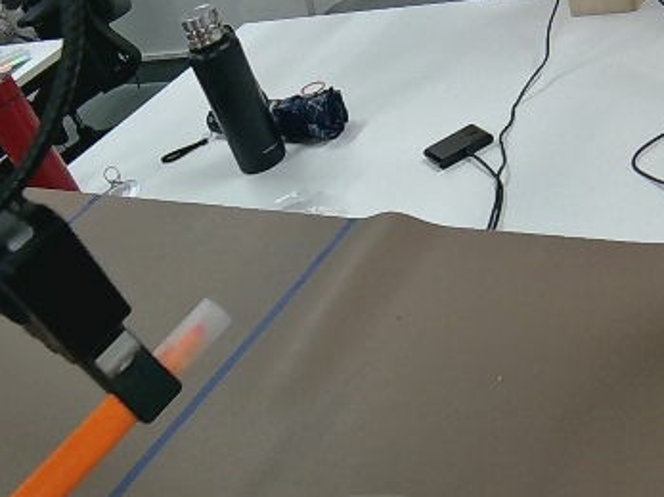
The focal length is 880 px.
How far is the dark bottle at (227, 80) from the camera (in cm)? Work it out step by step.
Real size ≈ 22.6 cm
Edges: (195, 12), (268, 166)
Size in the image = √((268 - 195)² + (166 - 12)²) = 170 px
Distance from the camera = focal length · real size / size in the image = 880 · 22.6 / 170 = 117.0 cm
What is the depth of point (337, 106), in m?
1.210
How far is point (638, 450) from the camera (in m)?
0.515
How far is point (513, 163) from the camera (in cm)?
100.5
